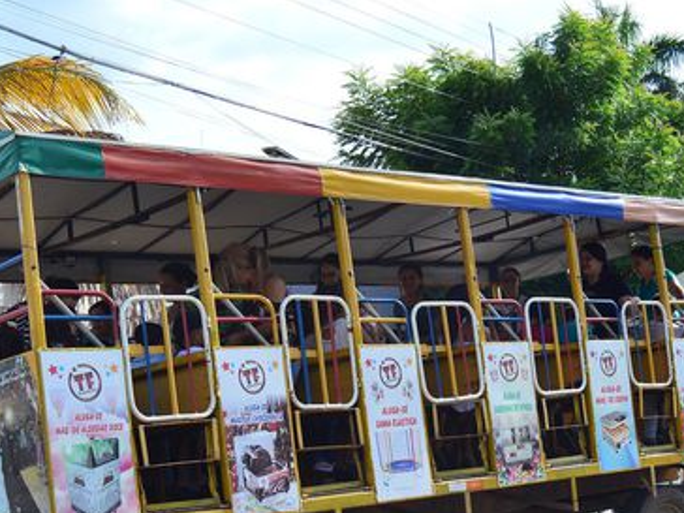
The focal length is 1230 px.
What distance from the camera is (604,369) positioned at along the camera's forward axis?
9.19 m

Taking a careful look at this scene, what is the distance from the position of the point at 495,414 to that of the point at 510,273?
2743mm

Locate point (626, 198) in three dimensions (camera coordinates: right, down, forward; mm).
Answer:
(2320, -477, 9920)

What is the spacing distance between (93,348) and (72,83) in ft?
24.7

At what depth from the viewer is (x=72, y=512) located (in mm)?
6251

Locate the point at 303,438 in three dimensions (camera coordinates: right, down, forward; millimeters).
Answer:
(-246, 1166, 7823)

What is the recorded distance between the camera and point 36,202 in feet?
27.3

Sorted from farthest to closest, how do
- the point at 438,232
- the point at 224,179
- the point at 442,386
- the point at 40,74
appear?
the point at 40,74 > the point at 438,232 > the point at 442,386 > the point at 224,179

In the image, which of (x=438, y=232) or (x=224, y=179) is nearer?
(x=224, y=179)

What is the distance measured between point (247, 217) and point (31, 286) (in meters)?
3.35

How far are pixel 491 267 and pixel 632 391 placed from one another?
314 cm

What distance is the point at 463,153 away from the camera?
1863 centimetres

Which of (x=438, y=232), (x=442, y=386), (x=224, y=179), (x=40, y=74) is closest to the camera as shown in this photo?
(x=224, y=179)

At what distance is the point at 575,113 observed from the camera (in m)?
18.0

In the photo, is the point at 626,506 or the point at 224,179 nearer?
the point at 224,179

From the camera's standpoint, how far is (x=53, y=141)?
6685 millimetres

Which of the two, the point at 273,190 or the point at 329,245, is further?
the point at 329,245

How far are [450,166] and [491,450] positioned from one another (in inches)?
420

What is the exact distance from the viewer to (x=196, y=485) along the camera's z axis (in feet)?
24.0

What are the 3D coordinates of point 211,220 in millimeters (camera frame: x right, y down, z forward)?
(-1001, -271, 9568)

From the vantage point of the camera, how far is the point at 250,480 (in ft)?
22.8

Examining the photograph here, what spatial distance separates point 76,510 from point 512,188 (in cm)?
420

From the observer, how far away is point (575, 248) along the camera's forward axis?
9348 millimetres
